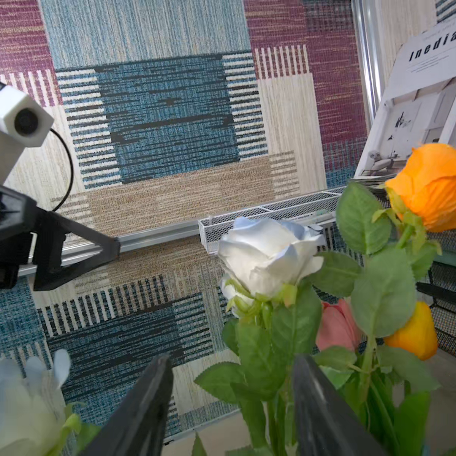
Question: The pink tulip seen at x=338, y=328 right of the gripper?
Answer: yes

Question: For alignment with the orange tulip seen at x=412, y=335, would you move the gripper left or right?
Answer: It's right for the orange tulip seen at x=412, y=335.

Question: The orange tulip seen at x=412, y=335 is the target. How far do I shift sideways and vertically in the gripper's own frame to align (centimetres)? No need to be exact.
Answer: Move the gripper 13 centimeters right and 6 centimeters down.

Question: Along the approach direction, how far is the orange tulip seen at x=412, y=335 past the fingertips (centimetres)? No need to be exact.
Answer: 7 centimeters or so.

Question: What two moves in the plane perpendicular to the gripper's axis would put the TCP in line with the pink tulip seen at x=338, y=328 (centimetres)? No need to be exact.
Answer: In the gripper's frame, pointing the fingers straight at the pink tulip seen at x=338, y=328 calls for a shift of 8 centimeters right and 7 centimeters down.

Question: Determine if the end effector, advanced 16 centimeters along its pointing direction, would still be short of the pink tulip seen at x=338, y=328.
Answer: no

